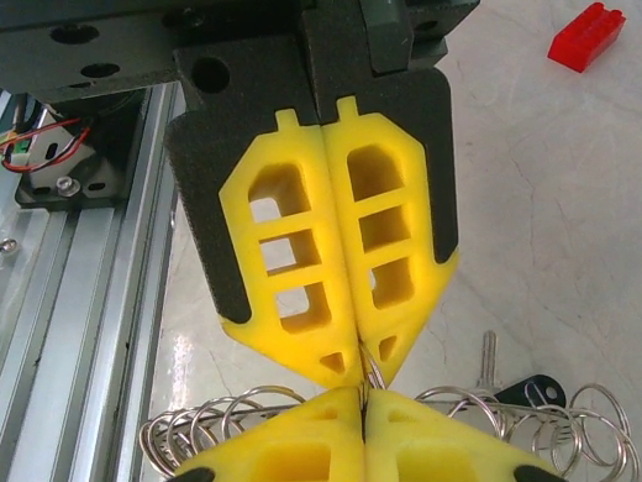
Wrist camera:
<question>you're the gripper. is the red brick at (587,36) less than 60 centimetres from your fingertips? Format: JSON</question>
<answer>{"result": true}</answer>
